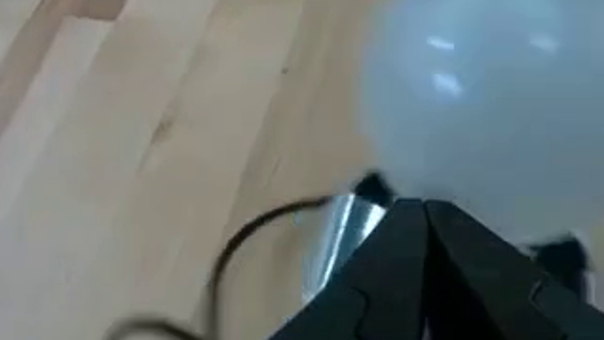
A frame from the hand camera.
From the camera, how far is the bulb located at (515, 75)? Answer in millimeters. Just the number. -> 96
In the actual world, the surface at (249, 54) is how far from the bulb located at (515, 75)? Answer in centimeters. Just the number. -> 20
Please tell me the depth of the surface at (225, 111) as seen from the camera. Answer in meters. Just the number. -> 0.27
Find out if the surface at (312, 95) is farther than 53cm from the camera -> No
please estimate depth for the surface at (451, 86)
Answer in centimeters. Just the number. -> 10
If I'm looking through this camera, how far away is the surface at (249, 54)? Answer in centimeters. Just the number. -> 29
